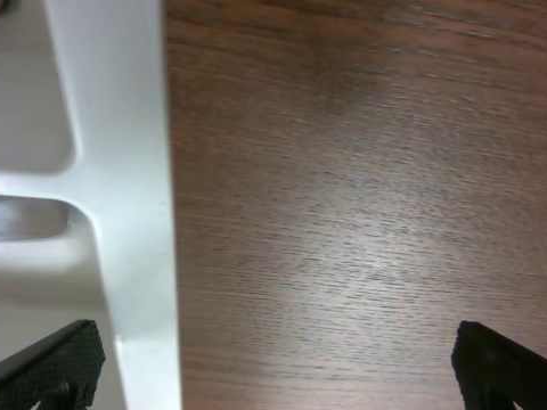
**Can you see whether pixel (150, 74) or pixel (31, 25) is farther from the camera?**
pixel (31, 25)

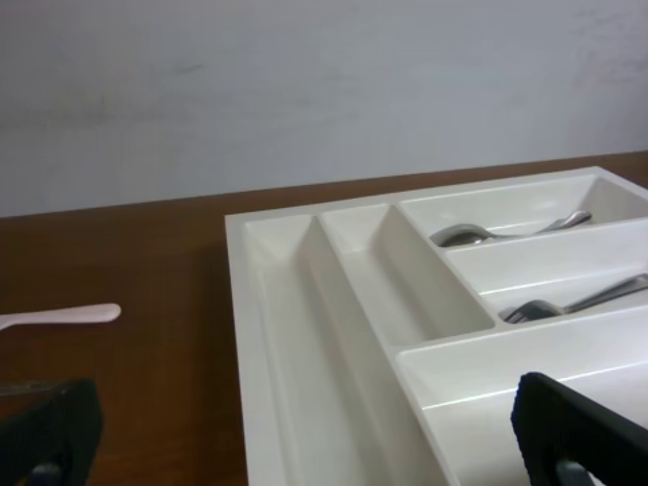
**Can you see whether pixel (477, 46) or pixel (513, 274) is farther from the camera?**
pixel (477, 46)

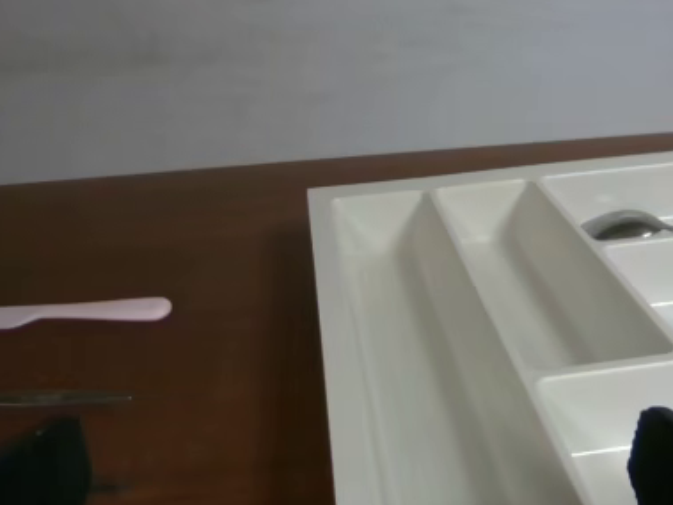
**Can you see whether pixel (47, 404) or pixel (356, 253) is farther from the camera?**
pixel (356, 253)

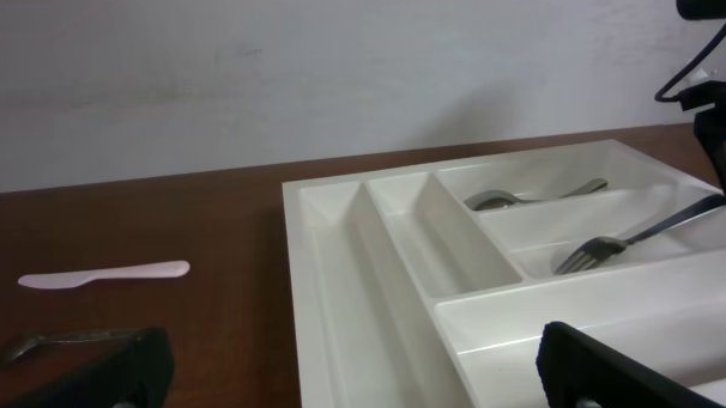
**Can you see whether pixel (590, 393) or pixel (720, 278) is farther from the camera?**
pixel (720, 278)

